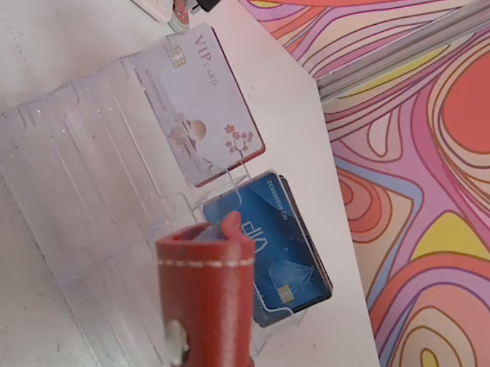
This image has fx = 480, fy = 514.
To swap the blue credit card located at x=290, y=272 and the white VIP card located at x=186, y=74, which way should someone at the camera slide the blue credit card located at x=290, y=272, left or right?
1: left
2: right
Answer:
1
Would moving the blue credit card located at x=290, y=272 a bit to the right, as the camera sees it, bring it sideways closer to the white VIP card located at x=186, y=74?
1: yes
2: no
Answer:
2
